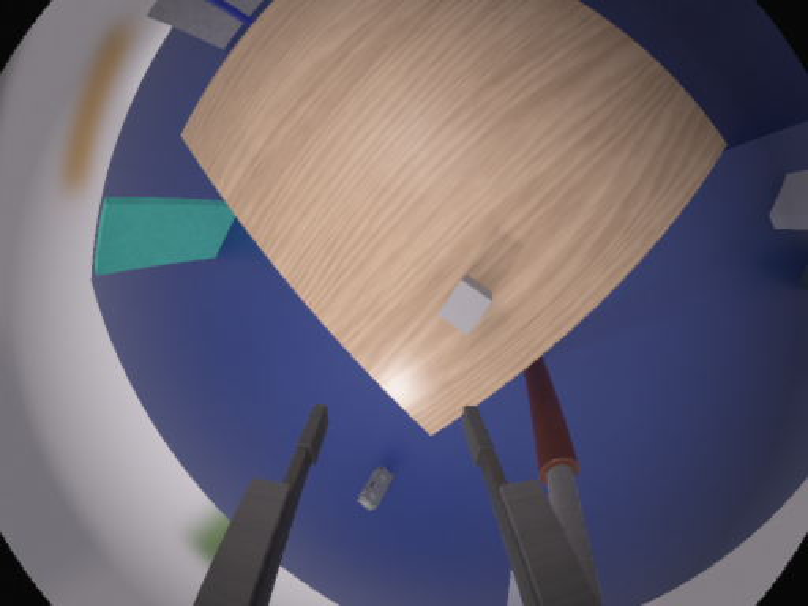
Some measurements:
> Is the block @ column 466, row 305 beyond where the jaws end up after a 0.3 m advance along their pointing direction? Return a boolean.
false
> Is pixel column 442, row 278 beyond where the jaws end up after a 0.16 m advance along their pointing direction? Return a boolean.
true
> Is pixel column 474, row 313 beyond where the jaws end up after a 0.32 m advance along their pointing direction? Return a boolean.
false
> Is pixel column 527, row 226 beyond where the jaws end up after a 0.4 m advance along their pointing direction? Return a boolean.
false
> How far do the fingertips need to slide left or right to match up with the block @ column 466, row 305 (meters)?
right 0.099
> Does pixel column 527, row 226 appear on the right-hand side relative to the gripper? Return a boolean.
true
